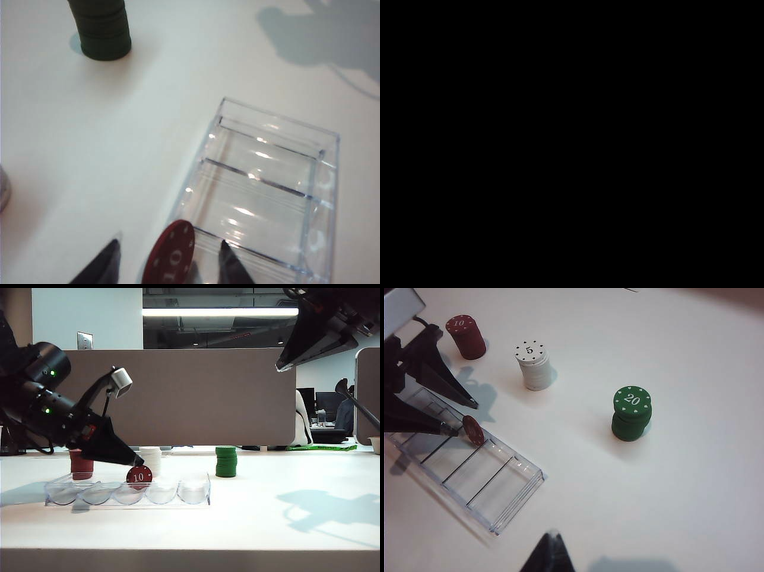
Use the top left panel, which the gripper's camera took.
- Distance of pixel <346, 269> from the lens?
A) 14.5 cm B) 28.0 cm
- A
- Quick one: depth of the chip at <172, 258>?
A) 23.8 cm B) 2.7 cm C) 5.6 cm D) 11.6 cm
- D
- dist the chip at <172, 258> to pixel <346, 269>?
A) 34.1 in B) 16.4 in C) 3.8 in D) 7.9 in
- C
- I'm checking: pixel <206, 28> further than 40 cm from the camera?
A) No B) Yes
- A
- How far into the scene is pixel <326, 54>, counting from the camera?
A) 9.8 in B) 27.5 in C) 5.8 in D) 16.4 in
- A
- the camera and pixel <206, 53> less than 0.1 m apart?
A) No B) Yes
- A
